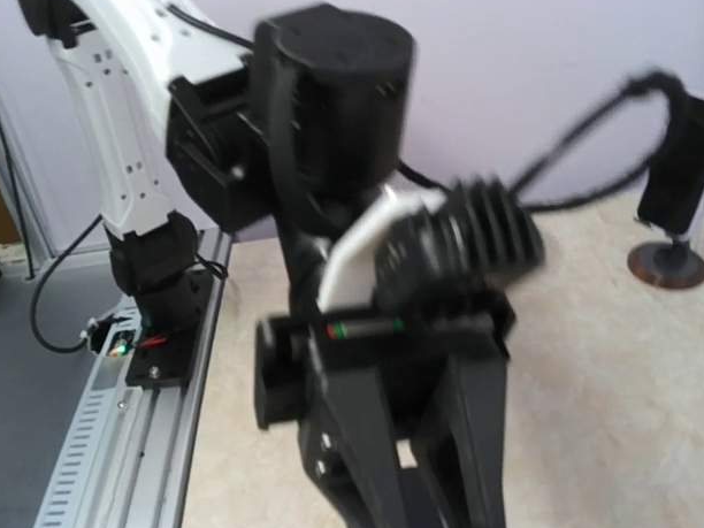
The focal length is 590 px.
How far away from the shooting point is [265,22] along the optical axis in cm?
23.2

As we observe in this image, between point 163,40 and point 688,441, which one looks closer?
point 163,40

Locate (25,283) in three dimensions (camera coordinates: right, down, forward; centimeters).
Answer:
(-46.8, 2.8, 77.6)

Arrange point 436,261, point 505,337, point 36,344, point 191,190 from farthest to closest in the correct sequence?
point 36,344 → point 191,190 → point 505,337 → point 436,261

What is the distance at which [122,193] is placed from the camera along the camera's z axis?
509 mm

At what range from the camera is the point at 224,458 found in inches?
19.37

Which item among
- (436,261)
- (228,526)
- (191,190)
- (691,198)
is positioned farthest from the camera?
(691,198)

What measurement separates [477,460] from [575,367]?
15.07 inches

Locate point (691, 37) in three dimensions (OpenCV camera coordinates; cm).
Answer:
(47.7, -31.8, 72.5)

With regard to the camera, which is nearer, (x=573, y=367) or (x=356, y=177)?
(x=356, y=177)

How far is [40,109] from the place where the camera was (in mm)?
723

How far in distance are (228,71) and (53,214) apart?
618 mm

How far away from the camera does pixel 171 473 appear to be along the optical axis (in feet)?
1.578

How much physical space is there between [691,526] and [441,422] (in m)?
0.306

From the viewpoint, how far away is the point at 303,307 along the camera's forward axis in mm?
243

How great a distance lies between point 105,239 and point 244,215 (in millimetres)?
621

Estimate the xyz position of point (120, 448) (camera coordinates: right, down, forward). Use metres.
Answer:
(-0.215, 0.170, 0.508)

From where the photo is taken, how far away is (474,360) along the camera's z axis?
20.3 centimetres

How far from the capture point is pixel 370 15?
246mm

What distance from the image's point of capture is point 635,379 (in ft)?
1.663

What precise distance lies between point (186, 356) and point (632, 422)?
43.4 centimetres

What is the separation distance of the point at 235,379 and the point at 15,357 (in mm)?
290

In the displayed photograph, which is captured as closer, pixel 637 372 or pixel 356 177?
pixel 356 177
